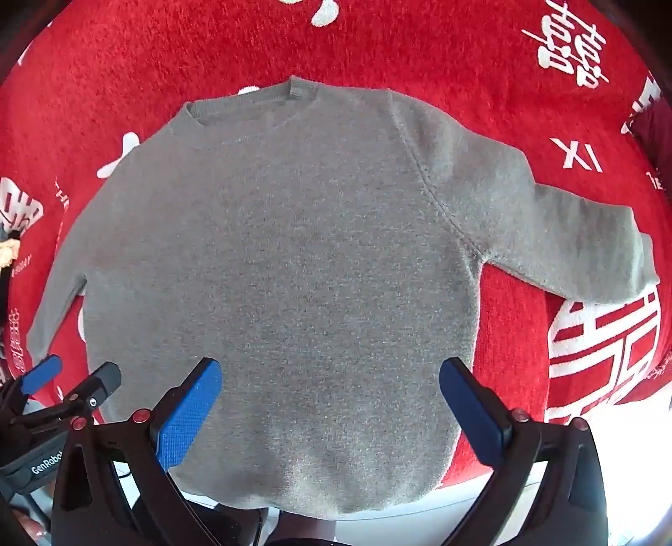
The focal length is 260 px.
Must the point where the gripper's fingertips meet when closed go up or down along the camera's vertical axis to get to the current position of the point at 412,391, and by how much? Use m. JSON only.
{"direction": "down", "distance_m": 0.046}

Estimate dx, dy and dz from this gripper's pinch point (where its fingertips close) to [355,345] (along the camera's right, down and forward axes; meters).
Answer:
(0.017, 0.009, 0.058)

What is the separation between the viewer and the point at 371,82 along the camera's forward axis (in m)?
0.23

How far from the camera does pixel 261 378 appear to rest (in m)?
0.19

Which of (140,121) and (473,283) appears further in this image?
(140,121)

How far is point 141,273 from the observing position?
0.700 ft

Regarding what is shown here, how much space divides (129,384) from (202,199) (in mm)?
211

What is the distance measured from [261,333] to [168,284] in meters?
0.11

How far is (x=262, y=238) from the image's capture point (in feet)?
0.68

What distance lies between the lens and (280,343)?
192mm

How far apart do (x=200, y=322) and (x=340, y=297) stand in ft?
0.40

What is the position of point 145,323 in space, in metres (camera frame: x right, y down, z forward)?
(-0.181, 0.039, 0.204)

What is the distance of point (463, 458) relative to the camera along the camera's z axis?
17.3 centimetres

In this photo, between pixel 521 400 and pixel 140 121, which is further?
pixel 140 121

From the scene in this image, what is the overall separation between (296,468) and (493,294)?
0.748 ft

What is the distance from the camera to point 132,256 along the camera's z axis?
0.22 metres

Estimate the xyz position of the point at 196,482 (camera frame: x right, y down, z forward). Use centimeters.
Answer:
(-14.3, 21.0, 18.5)

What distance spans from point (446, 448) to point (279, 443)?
14.2 cm

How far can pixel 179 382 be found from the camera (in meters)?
0.19

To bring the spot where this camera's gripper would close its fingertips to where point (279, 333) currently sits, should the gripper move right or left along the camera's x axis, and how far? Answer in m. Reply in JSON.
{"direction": "left", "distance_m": 0.040}

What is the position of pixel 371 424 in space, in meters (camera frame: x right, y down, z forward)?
(0.031, 0.110, 0.179)

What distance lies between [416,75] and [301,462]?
428 mm

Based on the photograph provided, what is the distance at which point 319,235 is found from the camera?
20.4 cm

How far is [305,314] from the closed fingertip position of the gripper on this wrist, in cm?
6.9
